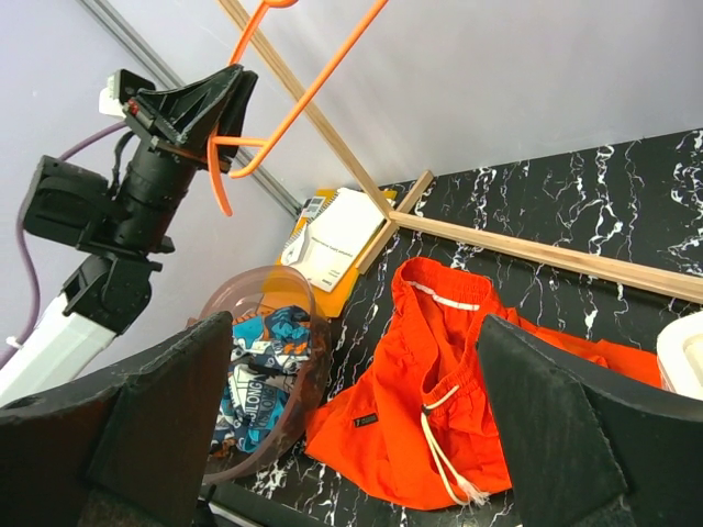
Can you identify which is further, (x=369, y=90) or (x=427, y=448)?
(x=369, y=90)

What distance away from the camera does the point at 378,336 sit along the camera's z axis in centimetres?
78.7

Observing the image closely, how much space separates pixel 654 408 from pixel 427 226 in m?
0.781

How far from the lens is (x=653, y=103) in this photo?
0.667m

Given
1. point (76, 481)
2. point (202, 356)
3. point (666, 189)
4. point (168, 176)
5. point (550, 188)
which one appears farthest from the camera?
point (550, 188)

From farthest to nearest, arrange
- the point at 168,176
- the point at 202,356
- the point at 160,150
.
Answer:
the point at 168,176 > the point at 160,150 > the point at 202,356

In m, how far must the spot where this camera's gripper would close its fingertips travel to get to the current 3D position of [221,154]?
0.308

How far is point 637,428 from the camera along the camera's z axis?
0.211ft

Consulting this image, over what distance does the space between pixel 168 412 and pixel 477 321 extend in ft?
1.911

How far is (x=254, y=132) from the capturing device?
39.91 inches

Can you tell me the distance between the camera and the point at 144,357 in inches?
4.06

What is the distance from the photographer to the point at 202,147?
0.387m

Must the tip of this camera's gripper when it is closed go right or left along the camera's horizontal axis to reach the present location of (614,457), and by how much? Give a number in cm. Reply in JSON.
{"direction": "right", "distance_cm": 4.4}

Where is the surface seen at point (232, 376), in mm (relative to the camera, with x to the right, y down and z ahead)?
(-208, 181, 722)

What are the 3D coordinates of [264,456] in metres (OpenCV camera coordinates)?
(-0.142, 0.292, 0.664)

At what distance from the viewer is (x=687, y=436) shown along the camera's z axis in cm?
5.5

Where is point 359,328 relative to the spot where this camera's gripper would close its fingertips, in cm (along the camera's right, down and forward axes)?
(0.9, 9.6, 67.1)

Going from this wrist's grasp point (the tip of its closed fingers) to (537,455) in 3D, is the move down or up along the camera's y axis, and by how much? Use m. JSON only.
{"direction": "down", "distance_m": 0.024}

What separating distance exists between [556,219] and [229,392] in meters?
0.628

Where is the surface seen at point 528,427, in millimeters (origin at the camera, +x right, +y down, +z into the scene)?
(42, 39, 105)

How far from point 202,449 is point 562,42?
727mm

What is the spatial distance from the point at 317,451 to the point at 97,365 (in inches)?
18.35

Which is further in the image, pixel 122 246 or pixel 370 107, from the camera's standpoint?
pixel 370 107

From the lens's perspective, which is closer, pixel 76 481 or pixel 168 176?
pixel 76 481

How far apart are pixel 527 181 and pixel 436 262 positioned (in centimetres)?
24.3

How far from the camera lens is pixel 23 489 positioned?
5.9 cm

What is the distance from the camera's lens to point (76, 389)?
84 millimetres
